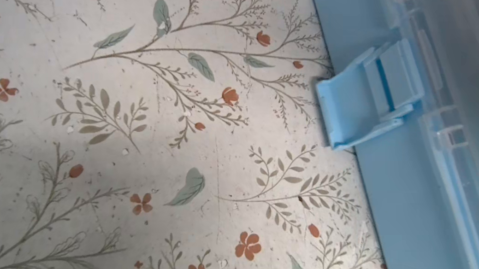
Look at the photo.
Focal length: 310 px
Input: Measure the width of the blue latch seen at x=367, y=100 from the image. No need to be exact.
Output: 5 centimetres
